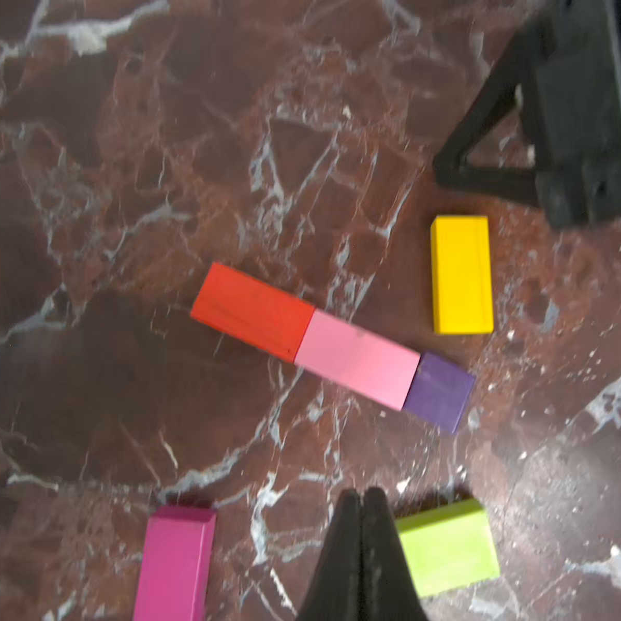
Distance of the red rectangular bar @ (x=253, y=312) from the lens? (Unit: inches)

7.2 inches

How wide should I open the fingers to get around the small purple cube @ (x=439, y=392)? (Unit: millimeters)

30 millimeters

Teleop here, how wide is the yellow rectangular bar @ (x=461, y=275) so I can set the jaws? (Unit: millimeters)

32 millimeters

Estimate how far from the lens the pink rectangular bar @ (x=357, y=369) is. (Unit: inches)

7.1 inches

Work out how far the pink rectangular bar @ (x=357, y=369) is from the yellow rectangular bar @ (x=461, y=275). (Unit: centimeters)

7.3 centimeters

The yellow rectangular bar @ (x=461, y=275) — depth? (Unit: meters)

0.188 meters

